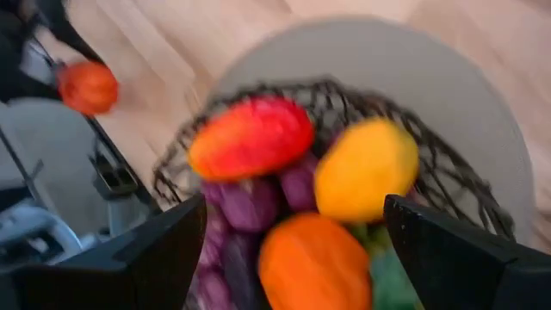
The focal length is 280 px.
Prompt: The gripper is over the yellow fruit at (368, 167) and must go to the red pepper at (256, 138). Which way across the image should it move, right or left?
Response: Left.

Prompt: If the red pepper at (256, 138) rolls and bumps the yellow fruit at (368, 167), does the yellow fruit at (368, 167) get pushed right or left as the camera sees it?
Response: Right.

